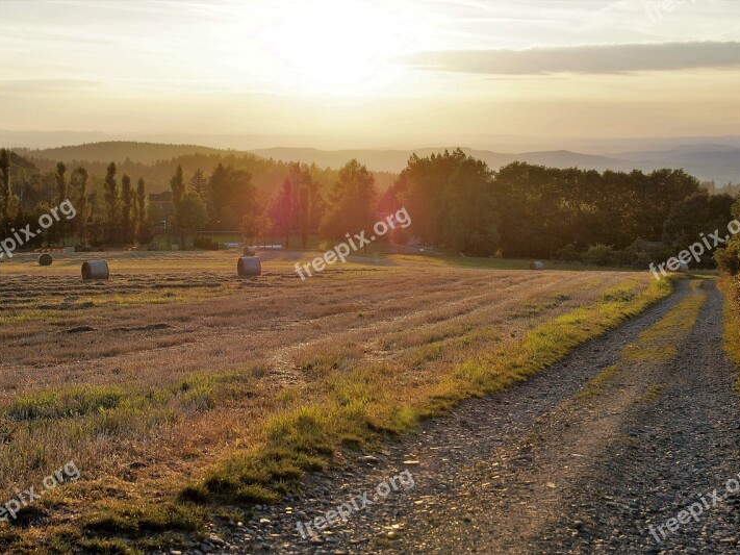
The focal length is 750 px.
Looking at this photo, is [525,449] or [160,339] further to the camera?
[160,339]

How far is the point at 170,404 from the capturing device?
45.8ft

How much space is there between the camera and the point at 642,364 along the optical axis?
20.3 metres

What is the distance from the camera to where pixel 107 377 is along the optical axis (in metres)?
17.8

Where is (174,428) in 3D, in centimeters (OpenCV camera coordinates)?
(-309, 238, 1187)

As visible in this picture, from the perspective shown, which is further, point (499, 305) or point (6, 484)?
point (499, 305)

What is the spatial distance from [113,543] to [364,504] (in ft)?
10.2

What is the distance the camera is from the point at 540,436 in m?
12.6

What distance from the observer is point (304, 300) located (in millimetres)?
40770

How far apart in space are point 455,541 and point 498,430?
16.7 feet

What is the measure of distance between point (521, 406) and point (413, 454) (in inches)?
168

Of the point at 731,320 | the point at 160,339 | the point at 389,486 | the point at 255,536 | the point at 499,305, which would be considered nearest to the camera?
the point at 255,536

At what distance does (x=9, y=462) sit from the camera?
955 centimetres

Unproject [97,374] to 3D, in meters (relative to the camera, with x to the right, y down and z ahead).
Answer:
(-6.77, 2.40, 18.69)

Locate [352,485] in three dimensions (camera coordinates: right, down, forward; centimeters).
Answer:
(-24, 280, 1008)

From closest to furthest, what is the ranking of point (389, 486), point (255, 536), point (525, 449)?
1. point (255, 536)
2. point (389, 486)
3. point (525, 449)

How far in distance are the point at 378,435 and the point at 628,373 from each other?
9.37 metres

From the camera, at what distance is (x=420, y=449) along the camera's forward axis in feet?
38.8

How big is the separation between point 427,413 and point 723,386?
8.19 metres

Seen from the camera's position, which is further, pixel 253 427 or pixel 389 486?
pixel 253 427

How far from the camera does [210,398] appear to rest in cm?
1460

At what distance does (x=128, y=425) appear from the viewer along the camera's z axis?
12052 millimetres

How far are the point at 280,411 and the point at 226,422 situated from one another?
1184 mm
